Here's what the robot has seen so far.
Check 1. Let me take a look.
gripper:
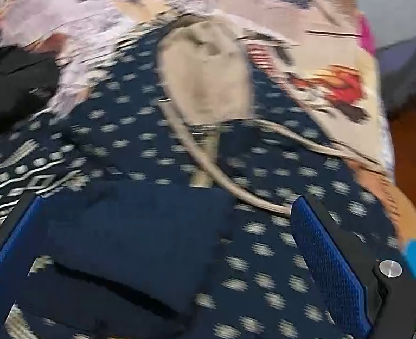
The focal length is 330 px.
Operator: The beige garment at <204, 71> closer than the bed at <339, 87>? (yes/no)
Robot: yes
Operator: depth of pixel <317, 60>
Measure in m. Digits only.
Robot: 0.585
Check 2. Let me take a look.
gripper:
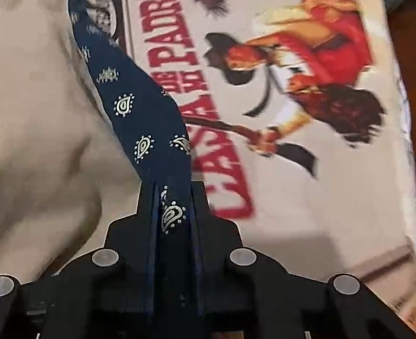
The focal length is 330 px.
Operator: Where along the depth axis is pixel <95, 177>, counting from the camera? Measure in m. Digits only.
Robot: 0.144
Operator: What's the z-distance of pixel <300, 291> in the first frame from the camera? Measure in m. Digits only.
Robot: 0.232
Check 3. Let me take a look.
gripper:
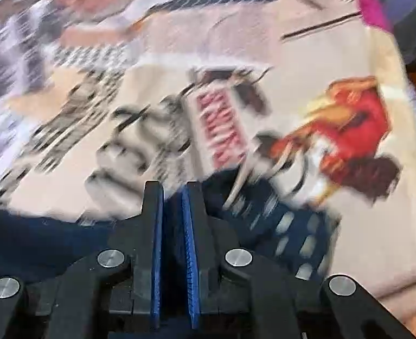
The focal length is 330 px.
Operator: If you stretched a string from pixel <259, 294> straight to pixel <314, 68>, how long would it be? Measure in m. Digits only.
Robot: 0.384
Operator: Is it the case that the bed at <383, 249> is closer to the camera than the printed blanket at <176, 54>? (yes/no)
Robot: yes
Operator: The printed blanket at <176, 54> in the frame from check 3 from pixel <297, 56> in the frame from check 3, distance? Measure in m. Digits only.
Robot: 0.164
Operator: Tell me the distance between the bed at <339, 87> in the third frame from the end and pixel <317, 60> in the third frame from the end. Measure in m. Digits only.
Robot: 0.079
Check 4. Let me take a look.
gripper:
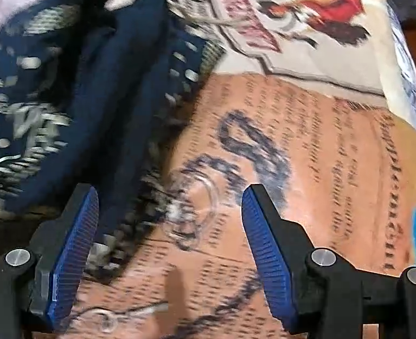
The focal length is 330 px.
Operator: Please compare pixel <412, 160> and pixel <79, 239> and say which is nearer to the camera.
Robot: pixel <79, 239>
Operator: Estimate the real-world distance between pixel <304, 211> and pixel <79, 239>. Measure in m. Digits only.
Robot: 0.156
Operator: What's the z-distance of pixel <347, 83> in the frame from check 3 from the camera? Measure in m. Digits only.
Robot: 0.380
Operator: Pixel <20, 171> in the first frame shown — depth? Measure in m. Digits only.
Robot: 0.291
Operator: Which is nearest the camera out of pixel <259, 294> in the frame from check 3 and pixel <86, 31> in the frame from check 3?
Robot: pixel <259, 294> in the frame from check 3
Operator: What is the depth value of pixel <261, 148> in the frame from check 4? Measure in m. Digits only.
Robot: 0.234
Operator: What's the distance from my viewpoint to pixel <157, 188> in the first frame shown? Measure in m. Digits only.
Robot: 0.272
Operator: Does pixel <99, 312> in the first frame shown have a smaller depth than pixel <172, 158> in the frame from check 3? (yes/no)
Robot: yes
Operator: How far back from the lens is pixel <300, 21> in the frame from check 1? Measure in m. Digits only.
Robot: 0.626
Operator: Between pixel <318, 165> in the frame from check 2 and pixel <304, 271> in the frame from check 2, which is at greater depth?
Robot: pixel <318, 165> in the frame from check 2
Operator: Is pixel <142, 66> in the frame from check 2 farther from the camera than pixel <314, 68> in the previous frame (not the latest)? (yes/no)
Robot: no
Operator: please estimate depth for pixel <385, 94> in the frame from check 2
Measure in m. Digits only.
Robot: 0.256
